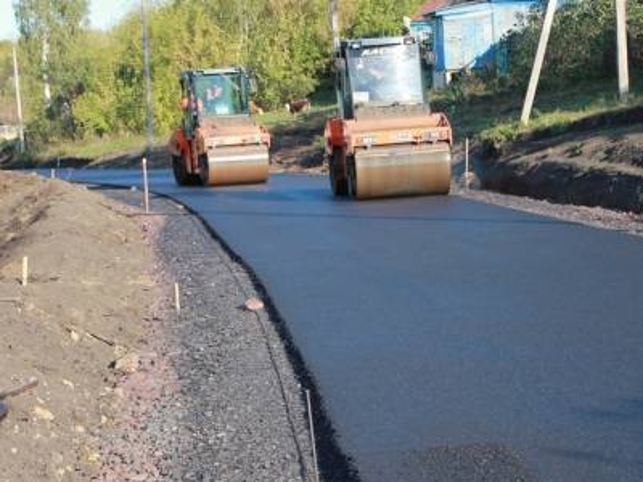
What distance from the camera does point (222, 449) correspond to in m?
7.59

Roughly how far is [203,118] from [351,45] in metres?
8.11

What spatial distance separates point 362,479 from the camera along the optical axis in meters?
6.69

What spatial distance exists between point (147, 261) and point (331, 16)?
88.7 ft

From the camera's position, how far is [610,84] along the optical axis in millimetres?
37648

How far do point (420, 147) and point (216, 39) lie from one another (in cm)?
4388

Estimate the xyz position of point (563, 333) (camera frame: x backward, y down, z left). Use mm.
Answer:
(-9915, 700, -1830)

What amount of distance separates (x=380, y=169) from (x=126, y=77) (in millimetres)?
48838

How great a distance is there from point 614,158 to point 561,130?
17.8 feet

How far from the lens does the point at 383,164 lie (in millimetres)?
21568

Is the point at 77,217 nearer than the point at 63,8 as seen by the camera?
Yes

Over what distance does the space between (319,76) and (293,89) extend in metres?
2.70

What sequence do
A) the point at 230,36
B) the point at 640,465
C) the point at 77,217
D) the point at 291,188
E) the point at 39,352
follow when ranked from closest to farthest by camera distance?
1. the point at 640,465
2. the point at 39,352
3. the point at 77,217
4. the point at 291,188
5. the point at 230,36

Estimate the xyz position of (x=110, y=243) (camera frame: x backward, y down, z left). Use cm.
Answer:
(-1789, 3, 284)

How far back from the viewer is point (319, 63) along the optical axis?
63941 millimetres

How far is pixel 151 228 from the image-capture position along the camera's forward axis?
20.8 m

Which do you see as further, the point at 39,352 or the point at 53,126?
the point at 53,126

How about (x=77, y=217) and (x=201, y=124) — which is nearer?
(x=77, y=217)

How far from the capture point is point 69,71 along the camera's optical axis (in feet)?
239

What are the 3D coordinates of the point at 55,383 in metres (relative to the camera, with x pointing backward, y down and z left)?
(-8.95, 0.95, 1.78)

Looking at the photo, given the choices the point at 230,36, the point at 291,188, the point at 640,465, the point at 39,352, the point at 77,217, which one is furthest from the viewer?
the point at 230,36

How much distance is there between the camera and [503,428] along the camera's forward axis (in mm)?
7404

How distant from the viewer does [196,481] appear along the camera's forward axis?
7.02m
